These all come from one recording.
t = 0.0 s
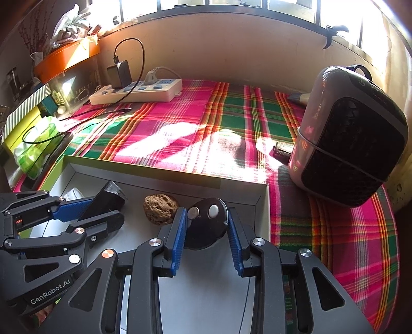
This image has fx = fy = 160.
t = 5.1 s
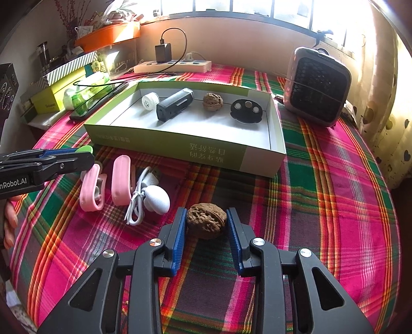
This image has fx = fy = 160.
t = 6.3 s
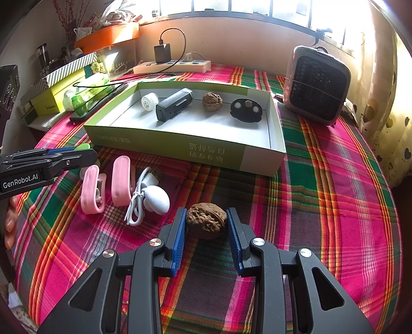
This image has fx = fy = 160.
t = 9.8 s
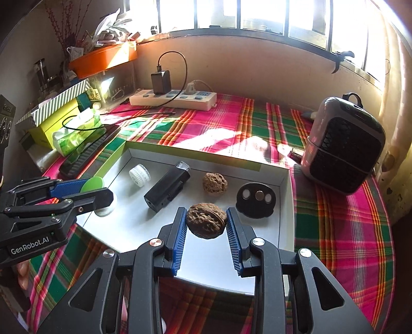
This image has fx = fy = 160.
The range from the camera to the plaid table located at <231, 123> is 13 in.
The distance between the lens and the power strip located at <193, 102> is 14 in.
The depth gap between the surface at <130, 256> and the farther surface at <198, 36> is 11 in.
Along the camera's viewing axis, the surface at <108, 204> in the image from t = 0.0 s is 5 in out.
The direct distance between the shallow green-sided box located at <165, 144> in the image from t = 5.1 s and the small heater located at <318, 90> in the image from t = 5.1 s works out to 10 in.
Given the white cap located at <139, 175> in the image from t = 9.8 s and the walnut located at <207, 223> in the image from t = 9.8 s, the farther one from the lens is the white cap.
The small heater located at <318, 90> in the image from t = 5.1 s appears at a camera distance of 7 in.
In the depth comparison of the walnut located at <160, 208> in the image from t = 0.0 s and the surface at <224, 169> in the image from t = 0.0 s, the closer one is the walnut located at <160, 208> in the image from t = 0.0 s.
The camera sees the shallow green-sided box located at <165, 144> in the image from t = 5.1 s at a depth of 6 in.
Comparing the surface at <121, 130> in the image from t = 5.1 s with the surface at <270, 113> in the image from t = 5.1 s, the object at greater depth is the surface at <270, 113> in the image from t = 5.1 s.
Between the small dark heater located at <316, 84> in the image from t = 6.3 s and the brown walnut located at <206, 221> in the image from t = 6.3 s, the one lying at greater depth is the small dark heater.
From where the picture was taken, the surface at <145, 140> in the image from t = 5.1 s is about 6 in away.
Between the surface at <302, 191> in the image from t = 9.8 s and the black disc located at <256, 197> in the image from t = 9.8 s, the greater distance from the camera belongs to the surface at <302, 191> in the image from t = 9.8 s.
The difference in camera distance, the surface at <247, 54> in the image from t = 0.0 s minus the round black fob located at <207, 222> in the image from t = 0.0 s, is 8 in.
